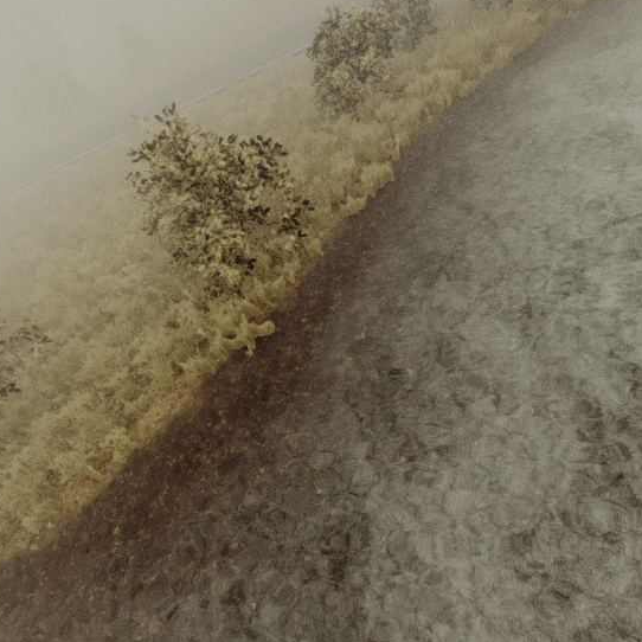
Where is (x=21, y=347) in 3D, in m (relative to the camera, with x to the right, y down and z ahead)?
(-6.14, 0.56, 7.81)

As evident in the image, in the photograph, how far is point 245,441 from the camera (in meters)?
4.64

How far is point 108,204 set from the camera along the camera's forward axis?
35.4ft

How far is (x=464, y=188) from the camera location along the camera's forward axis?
648cm

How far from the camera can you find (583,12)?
9.35 metres

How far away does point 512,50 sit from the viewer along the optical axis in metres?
8.76

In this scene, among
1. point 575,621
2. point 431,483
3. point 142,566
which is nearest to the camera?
point 575,621

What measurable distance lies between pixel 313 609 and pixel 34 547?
12.2ft

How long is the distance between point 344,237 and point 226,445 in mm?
3962

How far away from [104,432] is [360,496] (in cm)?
367

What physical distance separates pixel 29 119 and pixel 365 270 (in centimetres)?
3476

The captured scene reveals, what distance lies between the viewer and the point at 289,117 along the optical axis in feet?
33.9

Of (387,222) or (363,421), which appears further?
(387,222)

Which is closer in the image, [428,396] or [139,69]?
[428,396]

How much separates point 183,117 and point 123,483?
5.20 m

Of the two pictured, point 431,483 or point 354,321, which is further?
point 354,321

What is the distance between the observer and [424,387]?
431 cm

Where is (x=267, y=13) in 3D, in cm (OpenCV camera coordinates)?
(-356, -2031, 2584)

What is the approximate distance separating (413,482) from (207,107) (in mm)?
15131

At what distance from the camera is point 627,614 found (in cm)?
265

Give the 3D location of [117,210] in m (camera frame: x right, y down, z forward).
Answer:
(-5.35, -2.90, 10.13)

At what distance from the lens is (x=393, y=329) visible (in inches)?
197

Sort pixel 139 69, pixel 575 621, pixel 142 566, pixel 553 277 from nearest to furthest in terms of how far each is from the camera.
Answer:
pixel 575 621 → pixel 142 566 → pixel 553 277 → pixel 139 69
